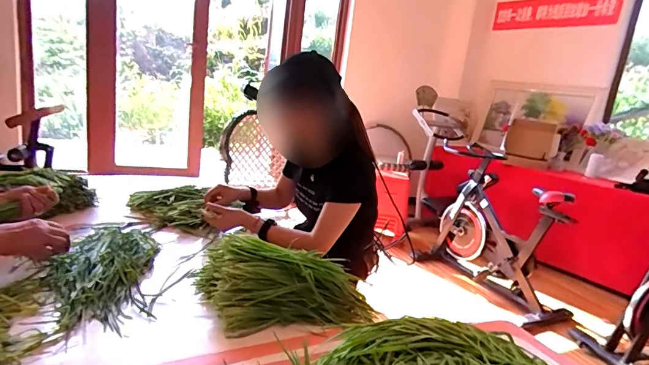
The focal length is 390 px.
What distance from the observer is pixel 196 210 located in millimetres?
1098

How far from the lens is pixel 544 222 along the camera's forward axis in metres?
2.18

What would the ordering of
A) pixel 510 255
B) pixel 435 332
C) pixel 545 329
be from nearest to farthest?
1. pixel 435 332
2. pixel 545 329
3. pixel 510 255

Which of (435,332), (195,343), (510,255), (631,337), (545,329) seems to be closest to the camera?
(435,332)

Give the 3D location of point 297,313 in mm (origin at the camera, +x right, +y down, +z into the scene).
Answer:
(-49, 241, 719)

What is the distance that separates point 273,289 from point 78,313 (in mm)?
323

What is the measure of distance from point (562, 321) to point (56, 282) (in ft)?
7.79

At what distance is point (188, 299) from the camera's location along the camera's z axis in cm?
76.4

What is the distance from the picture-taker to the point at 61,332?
1.996 feet

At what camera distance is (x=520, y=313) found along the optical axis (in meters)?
2.19

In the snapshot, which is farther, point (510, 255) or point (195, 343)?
point (510, 255)

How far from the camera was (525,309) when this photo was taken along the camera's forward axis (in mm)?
2245

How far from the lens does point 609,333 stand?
6.663 ft

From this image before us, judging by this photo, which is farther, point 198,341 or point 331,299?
point 331,299

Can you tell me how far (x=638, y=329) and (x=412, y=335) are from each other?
6.471ft

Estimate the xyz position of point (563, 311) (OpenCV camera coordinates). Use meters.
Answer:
(1.388, 0.748, 2.267)

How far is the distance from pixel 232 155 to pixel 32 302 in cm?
164.1

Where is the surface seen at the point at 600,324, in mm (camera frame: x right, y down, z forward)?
(1492, 770, 2112)

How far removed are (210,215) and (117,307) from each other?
37.1 cm

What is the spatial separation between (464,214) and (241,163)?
154.3 cm

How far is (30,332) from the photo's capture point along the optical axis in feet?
1.94

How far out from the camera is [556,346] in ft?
6.56

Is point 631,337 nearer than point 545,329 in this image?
Yes
